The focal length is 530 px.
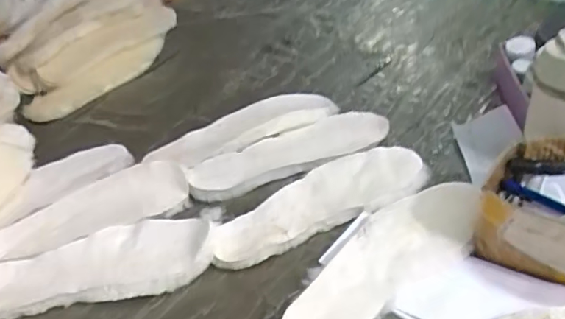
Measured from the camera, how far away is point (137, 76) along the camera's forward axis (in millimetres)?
941

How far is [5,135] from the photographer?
704 millimetres

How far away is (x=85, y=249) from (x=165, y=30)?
20.80 inches

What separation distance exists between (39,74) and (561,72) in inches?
29.21

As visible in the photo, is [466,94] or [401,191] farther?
[466,94]

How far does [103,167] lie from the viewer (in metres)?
0.70

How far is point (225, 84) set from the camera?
0.90 metres

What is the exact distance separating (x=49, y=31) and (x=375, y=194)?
664 millimetres

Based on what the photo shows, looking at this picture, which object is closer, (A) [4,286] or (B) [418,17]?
(A) [4,286]

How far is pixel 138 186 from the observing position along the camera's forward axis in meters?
0.65

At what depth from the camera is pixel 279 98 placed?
2.597 feet

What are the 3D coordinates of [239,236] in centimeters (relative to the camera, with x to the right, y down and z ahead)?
(-4.7, 8.4, 57.9)

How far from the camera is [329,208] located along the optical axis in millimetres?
601

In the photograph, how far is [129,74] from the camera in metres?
0.92

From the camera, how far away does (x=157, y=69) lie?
3.088 ft

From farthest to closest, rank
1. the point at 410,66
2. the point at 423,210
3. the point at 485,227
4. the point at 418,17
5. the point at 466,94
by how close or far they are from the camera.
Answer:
the point at 418,17 → the point at 410,66 → the point at 466,94 → the point at 423,210 → the point at 485,227

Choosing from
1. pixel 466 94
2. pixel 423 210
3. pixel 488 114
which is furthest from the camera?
pixel 466 94

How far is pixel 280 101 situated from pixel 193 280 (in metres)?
0.32

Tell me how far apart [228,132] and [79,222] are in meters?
0.23

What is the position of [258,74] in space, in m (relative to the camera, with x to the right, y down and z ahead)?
(-0.040, -0.140, 0.883)

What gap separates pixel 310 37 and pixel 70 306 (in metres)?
0.64

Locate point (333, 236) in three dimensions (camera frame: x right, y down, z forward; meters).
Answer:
(0.056, 0.085, 0.586)
